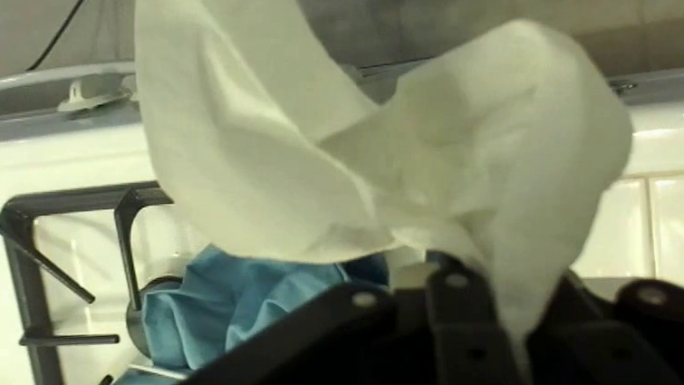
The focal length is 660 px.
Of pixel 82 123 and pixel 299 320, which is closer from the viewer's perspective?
pixel 299 320

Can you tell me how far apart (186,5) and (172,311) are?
1.150ft

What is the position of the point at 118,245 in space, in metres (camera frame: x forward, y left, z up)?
(0.551, 0.185, -0.043)

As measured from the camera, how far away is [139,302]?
0.53 meters

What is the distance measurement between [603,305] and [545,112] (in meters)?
0.04

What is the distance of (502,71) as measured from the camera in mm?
152

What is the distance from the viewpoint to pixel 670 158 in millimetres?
403

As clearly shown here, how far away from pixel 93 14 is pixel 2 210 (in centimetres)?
120.3

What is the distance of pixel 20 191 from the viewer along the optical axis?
563 millimetres

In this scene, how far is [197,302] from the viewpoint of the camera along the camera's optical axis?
0.47m

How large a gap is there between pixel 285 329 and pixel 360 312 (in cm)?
1.3

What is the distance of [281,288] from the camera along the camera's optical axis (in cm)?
43.6

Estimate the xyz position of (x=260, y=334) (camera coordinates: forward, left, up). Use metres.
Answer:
(0.112, 0.014, -0.024)

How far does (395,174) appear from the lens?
0.16 meters

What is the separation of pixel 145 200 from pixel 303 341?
44.1 centimetres

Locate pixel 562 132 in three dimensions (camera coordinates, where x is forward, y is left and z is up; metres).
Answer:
(0.139, -0.046, 0.013)

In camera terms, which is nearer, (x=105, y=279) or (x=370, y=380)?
(x=370, y=380)

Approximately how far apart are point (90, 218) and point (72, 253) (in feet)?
0.13

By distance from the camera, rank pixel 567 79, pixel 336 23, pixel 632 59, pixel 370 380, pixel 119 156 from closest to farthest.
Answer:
pixel 370 380, pixel 567 79, pixel 119 156, pixel 632 59, pixel 336 23

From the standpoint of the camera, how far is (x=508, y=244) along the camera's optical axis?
0.13 m

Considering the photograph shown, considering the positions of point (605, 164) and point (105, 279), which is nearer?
point (605, 164)

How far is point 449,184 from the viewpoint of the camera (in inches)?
6.21

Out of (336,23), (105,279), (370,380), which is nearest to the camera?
(370,380)
